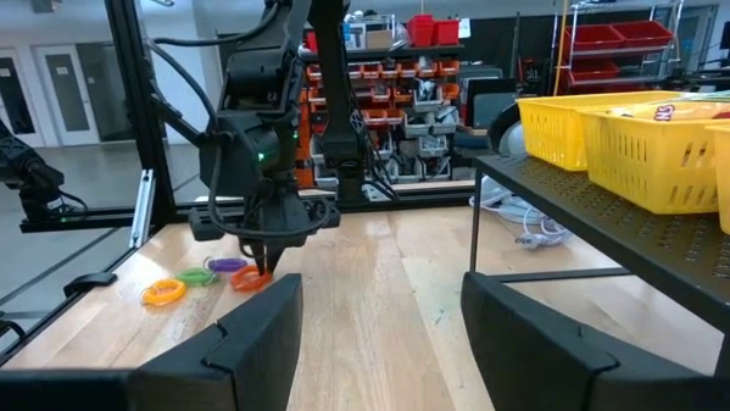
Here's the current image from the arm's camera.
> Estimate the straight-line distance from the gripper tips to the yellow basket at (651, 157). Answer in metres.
0.216 metres
